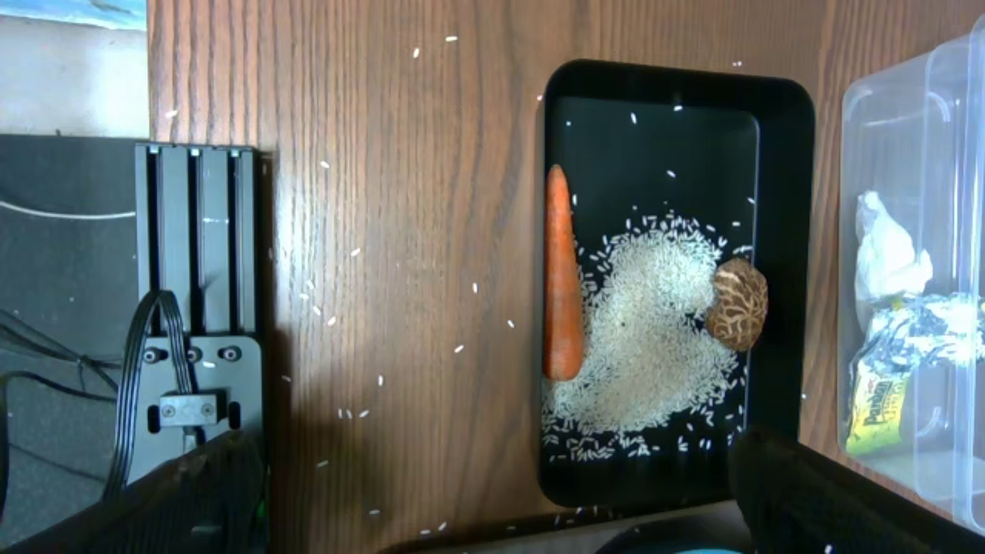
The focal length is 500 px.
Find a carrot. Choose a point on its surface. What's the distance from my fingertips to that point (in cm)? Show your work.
Where the fingertips would meet: at (491, 455), depth ≈ 9.5 cm
Carrot: at (565, 333), depth ≈ 31.1 cm
Forward = object depth − fingertip depth = 31.1 − 9.5 = 21.6 cm
Right of the fingertips ≈ 4.4 cm
Down from the fingertips ≈ 0.0 cm
Distance = √(forward² + right² + down²) = √(21.6² + 4.4² + 0.0²) = 22.0 cm
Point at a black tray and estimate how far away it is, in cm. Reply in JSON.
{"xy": [733, 140], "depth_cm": 35.4}
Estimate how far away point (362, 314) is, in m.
0.311
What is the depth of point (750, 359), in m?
0.370
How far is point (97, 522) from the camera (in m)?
0.060
